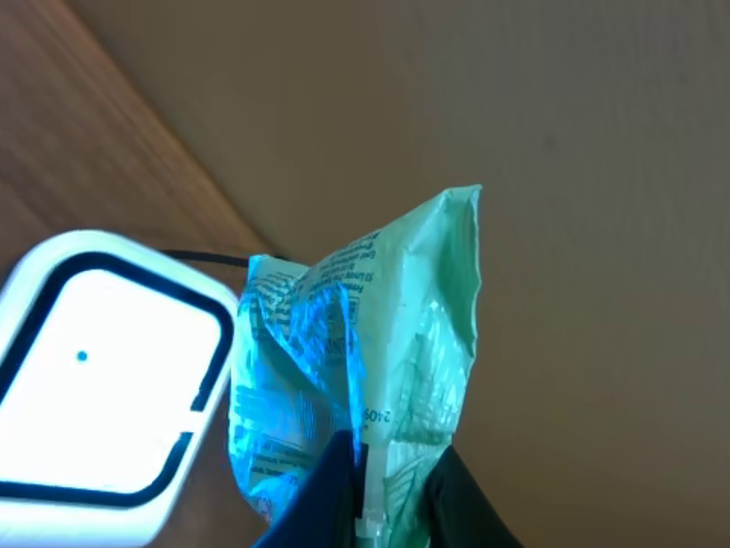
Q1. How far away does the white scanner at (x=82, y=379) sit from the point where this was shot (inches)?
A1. 7.0

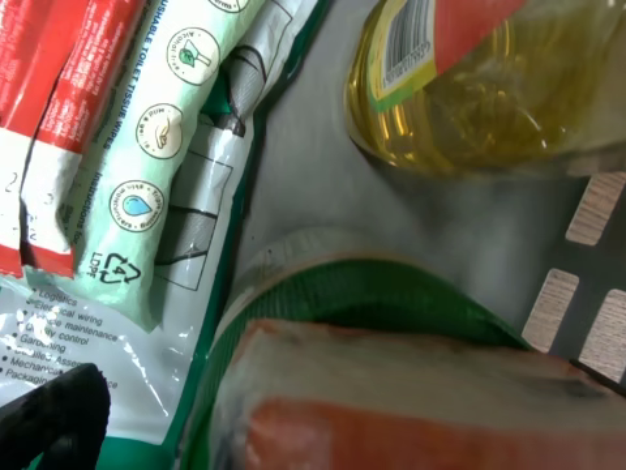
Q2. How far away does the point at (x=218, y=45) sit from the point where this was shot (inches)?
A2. 3.9

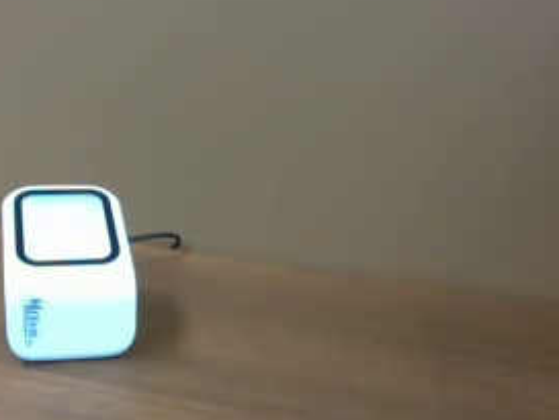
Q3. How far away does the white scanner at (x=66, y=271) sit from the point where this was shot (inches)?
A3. 16.9

